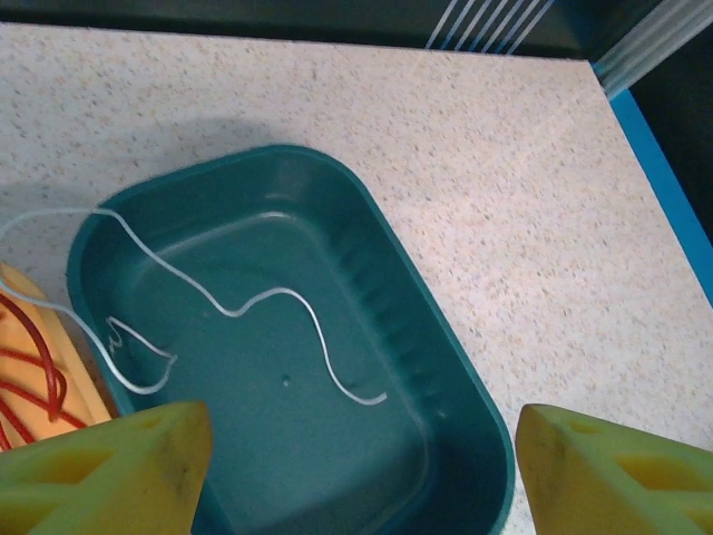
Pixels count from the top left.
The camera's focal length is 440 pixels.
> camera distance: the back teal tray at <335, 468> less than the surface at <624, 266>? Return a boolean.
true
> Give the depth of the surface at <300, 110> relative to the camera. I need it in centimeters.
34.9 centimeters
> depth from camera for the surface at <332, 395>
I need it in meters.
0.276 meters
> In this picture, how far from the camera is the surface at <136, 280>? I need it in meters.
0.256 meters
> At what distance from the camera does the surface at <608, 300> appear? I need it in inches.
15.5 inches
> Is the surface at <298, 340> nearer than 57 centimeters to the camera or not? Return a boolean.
true
